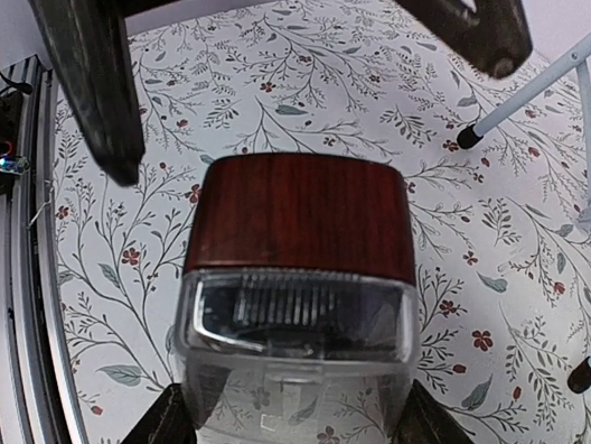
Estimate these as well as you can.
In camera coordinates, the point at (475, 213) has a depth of 31.0 cm.
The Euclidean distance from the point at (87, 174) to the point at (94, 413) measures 22.2 cm.
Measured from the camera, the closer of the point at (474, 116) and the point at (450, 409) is the point at (450, 409).
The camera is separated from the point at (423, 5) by 9.2 cm.
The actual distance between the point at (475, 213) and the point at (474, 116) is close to 14.4 cm.
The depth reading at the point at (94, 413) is 20.9 cm.
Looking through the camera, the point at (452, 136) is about 36.7 cm away.
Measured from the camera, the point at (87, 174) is 33.0 cm away.
